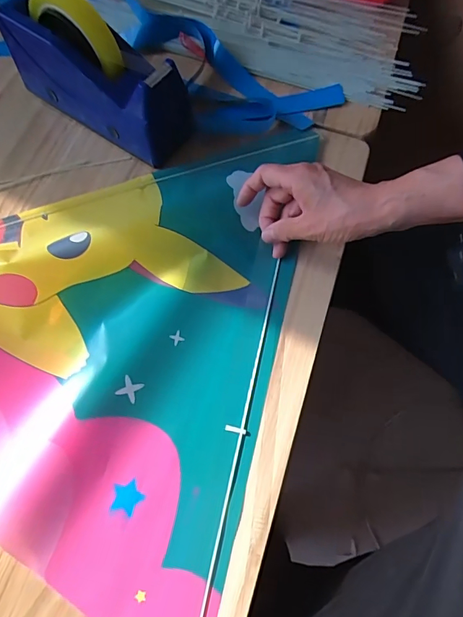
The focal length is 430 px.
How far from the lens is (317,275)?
16.78 inches

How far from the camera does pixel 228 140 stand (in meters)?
0.475

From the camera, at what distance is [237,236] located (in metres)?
0.424

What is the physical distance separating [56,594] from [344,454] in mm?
620

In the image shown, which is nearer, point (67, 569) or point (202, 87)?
point (67, 569)

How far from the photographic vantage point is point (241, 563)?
13.22 inches

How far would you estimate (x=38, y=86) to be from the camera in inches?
18.94

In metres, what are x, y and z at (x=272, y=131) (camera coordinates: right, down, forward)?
(0.047, -0.203, 0.487)

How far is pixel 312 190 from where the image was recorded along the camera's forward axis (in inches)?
13.94

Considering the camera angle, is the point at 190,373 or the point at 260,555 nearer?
the point at 260,555

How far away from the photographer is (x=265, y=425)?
37.2 cm

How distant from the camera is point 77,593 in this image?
12.90 inches

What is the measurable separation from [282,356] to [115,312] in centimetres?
15.7

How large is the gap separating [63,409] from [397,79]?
52.4cm

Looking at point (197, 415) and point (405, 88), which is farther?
point (405, 88)

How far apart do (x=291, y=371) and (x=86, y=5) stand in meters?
0.387

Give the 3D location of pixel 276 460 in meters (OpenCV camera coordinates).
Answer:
(0.038, 0.126, 0.362)

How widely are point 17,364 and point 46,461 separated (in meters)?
0.085

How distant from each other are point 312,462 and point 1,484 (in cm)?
61.8

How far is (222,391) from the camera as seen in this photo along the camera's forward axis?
1.268 feet

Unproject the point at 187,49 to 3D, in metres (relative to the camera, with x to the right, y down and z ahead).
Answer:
(-0.055, -0.324, 0.526)
